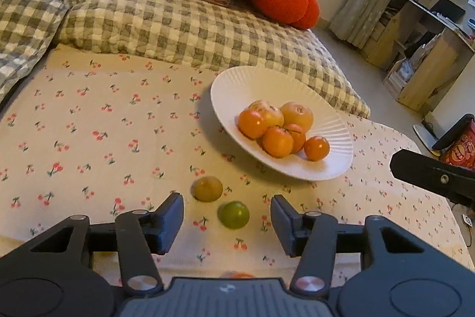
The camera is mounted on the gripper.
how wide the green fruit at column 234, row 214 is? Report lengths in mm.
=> 30 mm
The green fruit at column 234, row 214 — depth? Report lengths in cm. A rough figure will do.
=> 27 cm
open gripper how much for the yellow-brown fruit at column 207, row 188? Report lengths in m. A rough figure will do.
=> 0.03 m
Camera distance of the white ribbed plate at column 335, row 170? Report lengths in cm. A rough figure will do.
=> 34 cm
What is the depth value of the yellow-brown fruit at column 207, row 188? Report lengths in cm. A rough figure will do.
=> 28 cm
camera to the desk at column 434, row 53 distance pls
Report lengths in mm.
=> 1535 mm
